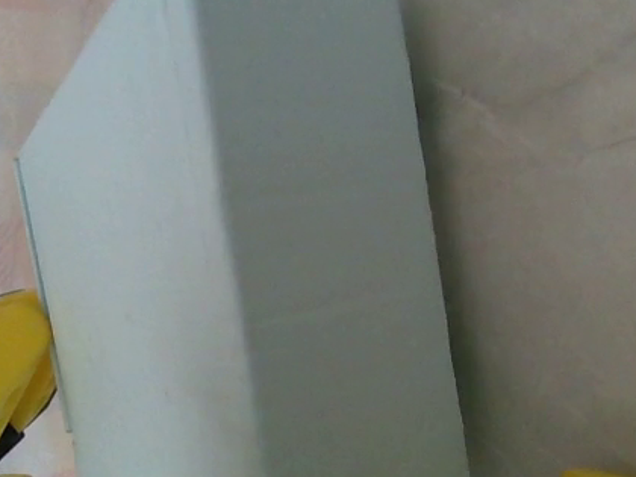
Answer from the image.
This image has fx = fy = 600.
[request] distance camera the point at <247, 373>
Measure in centimeters.
[reply] 7.8
[request] What is the distance between the point at <21, 339> and the point at <32, 46>, measured point to point in centimeters?
[reply] 18.5
[request] From the camera's point of view, is the point at <102, 199> or the point at <32, 46> farther away?
[reply] point at <32, 46>
[request] Which sits further from the lens, the point at <21, 339> or the point at <630, 31>?
[reply] point at <21, 339>
[request] Tell me whether the point at <456, 65> is closer to the camera than the point at <32, 329>.
[reply] Yes.
[request] dist the point at <630, 31> to the point at <102, 199> in centimeters?
[reply] 9.6
